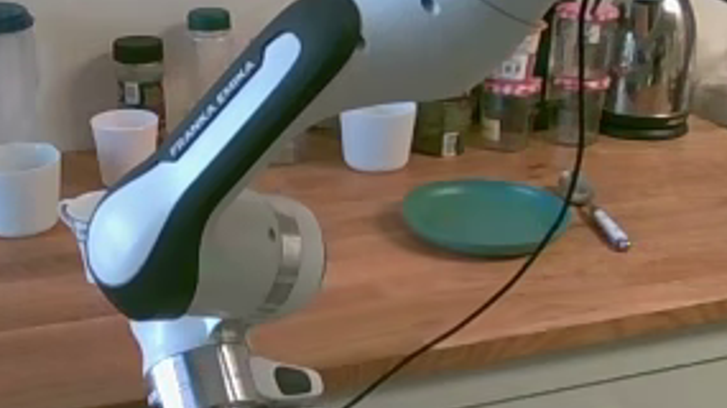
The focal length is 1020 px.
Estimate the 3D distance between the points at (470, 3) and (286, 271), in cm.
22.7
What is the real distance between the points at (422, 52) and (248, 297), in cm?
20.9
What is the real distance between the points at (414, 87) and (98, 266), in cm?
23.6
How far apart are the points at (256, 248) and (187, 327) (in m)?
0.102
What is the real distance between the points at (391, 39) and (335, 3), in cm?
3.9
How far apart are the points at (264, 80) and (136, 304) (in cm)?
16.9
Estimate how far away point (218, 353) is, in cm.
75.0
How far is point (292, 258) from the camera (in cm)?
71.8
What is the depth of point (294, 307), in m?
0.746
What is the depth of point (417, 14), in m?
0.601
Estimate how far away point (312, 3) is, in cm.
61.2
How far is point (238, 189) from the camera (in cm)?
64.2
